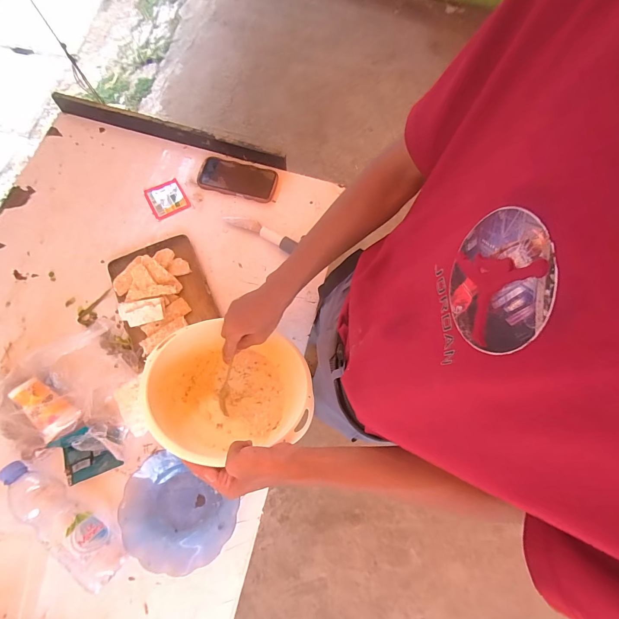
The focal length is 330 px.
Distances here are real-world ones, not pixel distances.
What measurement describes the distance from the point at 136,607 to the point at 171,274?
0.550 m

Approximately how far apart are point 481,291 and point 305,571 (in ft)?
4.480

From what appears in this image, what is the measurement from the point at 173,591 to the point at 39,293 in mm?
586

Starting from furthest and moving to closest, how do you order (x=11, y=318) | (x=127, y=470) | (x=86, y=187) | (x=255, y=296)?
1. (x=86, y=187)
2. (x=11, y=318)
3. (x=127, y=470)
4. (x=255, y=296)

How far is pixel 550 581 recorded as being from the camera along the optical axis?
209 millimetres

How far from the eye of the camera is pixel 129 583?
0.528 meters

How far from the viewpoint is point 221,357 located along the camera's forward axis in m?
0.594

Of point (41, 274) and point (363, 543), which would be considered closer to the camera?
point (41, 274)

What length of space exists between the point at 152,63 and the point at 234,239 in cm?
188.9

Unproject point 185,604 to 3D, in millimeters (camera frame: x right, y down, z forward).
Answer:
(-198, 470, 527)

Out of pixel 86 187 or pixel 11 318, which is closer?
pixel 11 318

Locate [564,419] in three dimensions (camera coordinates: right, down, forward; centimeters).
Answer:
(12.9, 5.5, 16.7)

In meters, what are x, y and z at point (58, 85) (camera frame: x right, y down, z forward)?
(-1.582, -1.411, 2.083)

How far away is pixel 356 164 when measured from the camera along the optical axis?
5.730 ft

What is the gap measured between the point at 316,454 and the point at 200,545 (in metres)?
0.317

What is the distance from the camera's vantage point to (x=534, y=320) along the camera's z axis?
0.598 ft

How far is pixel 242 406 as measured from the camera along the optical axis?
56.4 cm

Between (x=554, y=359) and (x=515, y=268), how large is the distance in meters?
0.055

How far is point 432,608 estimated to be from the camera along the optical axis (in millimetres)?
1199

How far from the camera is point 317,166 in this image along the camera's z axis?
173.9 cm

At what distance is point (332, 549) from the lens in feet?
4.002

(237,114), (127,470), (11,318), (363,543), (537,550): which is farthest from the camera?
(237,114)

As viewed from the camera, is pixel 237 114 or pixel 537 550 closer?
pixel 537 550
